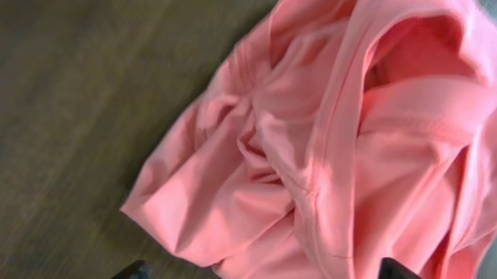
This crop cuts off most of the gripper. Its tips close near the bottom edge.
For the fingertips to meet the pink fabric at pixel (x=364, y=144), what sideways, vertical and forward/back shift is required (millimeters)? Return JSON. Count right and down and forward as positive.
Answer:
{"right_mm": 40, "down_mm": -20, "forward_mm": 51}
